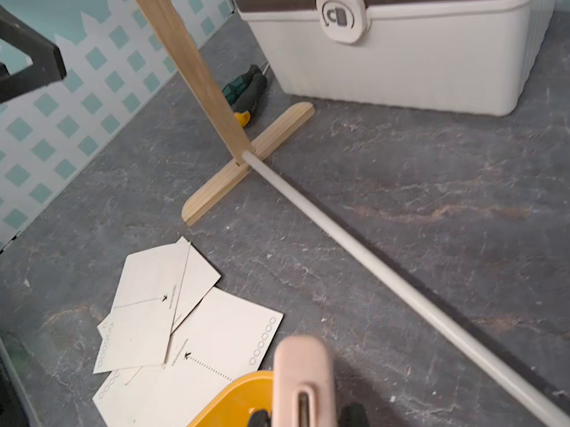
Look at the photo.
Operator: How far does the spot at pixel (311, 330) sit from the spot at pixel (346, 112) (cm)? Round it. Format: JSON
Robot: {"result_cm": 28}
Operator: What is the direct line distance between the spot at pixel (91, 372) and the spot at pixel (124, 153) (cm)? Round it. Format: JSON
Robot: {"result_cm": 36}
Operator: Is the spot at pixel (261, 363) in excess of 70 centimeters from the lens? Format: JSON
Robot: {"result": false}
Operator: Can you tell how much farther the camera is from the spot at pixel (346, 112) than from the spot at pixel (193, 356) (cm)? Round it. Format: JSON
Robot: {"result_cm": 12}
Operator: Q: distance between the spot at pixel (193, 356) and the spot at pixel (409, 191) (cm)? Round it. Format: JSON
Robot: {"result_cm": 28}
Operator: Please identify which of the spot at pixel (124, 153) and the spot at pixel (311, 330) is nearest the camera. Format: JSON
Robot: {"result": "spot at pixel (311, 330)"}
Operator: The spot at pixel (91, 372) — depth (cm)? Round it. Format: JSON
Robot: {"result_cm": 43}
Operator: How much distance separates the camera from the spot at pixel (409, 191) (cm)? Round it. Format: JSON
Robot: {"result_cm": 40}
